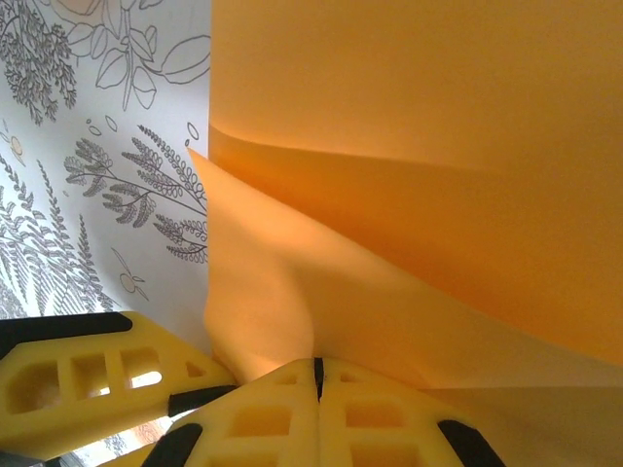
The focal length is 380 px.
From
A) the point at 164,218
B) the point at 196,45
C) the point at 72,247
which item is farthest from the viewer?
the point at 72,247

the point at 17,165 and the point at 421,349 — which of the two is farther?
the point at 17,165

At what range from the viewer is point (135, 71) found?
0.095 meters

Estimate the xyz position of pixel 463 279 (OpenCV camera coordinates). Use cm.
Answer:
(2.6, 0.8, 6.6)

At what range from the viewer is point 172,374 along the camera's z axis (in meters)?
0.105

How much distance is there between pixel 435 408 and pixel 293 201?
4.8 cm

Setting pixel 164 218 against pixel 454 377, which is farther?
pixel 164 218

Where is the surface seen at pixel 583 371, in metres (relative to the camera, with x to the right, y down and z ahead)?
(0.043, 0.022, 0.060)

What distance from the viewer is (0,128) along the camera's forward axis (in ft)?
0.496

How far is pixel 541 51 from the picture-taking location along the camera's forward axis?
49 mm

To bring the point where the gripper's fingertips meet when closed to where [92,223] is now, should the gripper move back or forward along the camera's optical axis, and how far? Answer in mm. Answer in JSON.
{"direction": "forward", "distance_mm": 42}

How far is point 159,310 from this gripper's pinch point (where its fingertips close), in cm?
6.7

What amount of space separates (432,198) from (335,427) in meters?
0.041

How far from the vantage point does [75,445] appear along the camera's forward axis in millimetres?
90

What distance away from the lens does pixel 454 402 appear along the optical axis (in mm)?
75

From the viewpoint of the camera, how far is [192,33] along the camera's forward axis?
0.080 metres

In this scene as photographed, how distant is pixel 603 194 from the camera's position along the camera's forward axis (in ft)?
0.167

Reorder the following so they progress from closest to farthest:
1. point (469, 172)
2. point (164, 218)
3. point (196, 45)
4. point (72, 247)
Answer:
point (469, 172) < point (196, 45) < point (164, 218) < point (72, 247)

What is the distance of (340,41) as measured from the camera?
63 mm

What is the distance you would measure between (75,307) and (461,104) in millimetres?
185

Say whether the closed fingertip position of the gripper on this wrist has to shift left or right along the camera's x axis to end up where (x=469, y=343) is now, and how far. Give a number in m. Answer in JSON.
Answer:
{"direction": "right", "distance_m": 0.027}

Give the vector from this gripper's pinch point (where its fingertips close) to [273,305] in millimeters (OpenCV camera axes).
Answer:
(-12, -17, 2)

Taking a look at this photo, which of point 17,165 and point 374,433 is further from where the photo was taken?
point 17,165

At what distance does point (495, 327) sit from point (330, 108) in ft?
0.158

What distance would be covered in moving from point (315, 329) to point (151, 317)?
0.075m

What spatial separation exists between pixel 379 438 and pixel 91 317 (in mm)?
81

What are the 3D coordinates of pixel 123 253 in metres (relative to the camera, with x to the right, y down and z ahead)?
(-0.066, 0.007, 0.131)
